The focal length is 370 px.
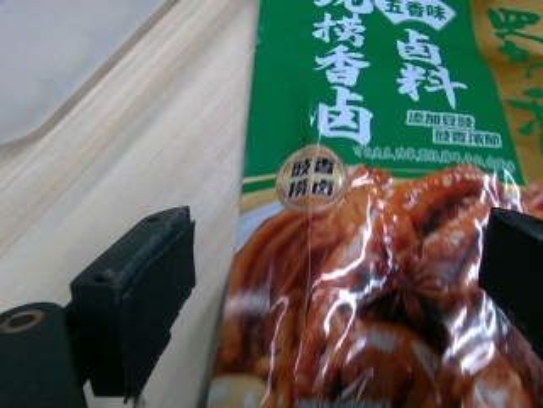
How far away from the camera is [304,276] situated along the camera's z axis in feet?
0.364

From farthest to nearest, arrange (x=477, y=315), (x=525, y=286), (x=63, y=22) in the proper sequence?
(x=63, y=22) > (x=477, y=315) > (x=525, y=286)

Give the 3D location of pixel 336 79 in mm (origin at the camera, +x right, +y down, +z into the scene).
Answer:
(27, -51, 148)

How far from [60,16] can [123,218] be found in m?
0.066

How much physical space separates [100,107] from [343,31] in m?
0.108

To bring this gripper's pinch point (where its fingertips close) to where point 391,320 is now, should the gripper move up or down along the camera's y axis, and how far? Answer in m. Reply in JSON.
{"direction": "down", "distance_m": 0.027}

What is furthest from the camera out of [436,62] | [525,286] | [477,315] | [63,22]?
[436,62]

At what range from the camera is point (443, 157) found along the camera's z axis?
12.8cm

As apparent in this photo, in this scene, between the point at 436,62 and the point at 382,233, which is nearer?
the point at 382,233

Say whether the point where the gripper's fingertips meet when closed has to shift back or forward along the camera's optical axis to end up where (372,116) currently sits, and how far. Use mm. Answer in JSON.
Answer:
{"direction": "forward", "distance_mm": 25}

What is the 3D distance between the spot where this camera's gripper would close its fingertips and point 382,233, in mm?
16

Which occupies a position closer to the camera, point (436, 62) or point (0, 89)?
point (0, 89)

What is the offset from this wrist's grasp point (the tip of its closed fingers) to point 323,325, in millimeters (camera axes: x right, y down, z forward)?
(-5, 27, -8)

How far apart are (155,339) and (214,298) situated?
0.146 ft

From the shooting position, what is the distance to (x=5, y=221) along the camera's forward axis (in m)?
0.129

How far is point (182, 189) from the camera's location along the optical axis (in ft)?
0.445

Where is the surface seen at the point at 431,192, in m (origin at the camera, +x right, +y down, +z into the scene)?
(0.055, -0.004, 0.122)

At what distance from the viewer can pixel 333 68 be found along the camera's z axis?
0.151m

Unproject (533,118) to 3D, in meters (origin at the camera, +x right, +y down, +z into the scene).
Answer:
(0.108, -0.036, 0.142)

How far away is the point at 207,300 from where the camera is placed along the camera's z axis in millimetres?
119

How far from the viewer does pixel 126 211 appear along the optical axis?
0.132 m

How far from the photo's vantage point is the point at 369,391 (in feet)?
0.327

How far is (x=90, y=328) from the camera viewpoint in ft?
0.217

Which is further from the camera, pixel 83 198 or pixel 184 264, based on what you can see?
pixel 83 198

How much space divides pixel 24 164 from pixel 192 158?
0.058 m

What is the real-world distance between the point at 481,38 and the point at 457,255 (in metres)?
0.119

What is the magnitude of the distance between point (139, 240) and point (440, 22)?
171mm
